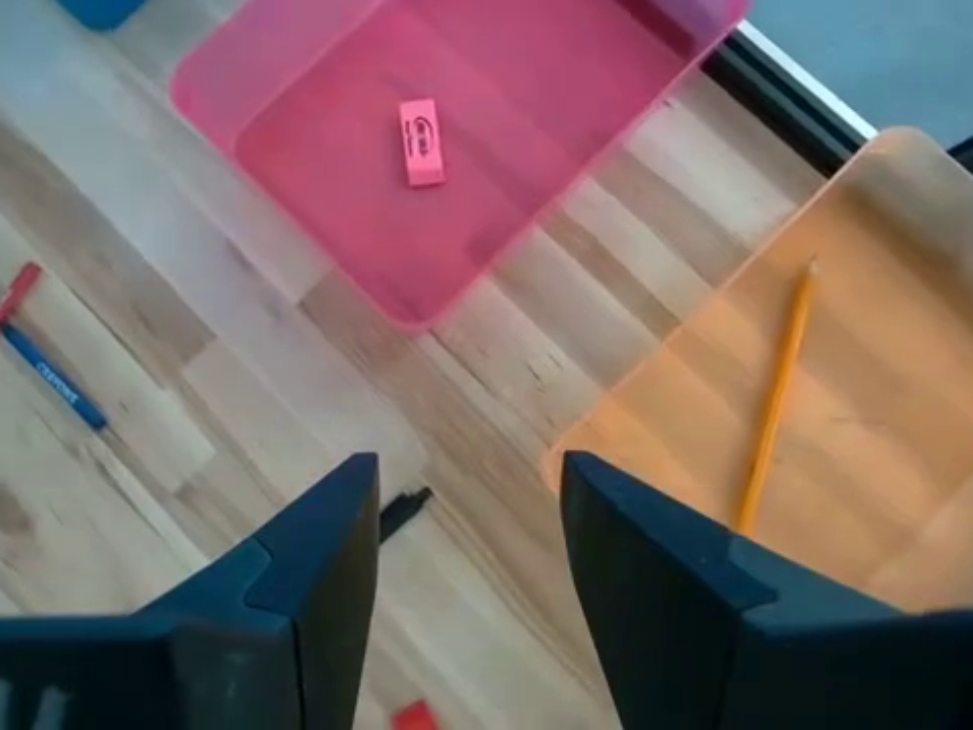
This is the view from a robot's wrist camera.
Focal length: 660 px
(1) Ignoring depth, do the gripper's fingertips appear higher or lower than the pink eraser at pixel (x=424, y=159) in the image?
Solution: lower
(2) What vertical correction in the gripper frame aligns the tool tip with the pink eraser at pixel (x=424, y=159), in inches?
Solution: 1.4 up
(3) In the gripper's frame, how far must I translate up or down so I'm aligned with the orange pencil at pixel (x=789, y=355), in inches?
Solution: 2.6 down
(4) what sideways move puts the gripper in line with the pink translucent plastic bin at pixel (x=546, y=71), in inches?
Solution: 2.7 right
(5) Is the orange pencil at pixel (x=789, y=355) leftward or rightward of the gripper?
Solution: right
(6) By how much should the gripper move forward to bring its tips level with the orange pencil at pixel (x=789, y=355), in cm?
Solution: 24.8
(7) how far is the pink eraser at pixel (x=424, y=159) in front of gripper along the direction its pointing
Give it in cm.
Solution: 30.6
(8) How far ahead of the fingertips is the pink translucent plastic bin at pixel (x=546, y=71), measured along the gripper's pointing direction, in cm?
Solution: 33.9
